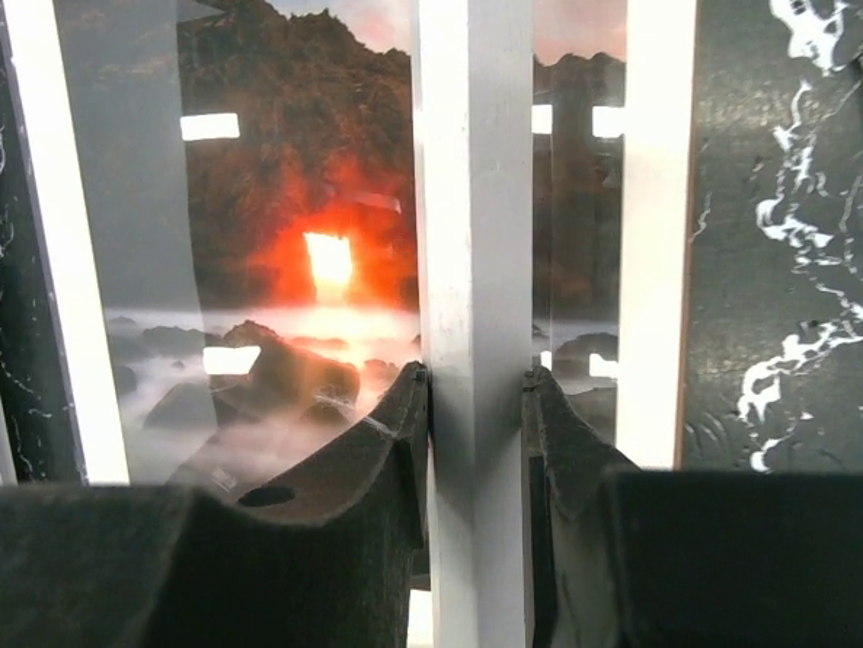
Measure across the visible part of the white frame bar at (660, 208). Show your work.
Physical span ≈ 2.6 cm
Edges: (623, 207), (689, 209)
Apparent span = √((689 − 623)² + (209 − 207)²) = 66 px
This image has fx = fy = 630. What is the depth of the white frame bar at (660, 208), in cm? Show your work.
Depth = focal length × physical span ÷ apparent span = 630 × 2.6 ÷ 66 = 24.8 cm
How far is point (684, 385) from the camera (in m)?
0.273
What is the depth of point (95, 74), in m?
0.286
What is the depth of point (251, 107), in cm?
27.6
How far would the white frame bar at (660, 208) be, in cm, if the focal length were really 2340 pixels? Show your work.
Depth = focal length × physical span ÷ apparent span = 2340 × 2.6 ÷ 66 = 92.2 cm
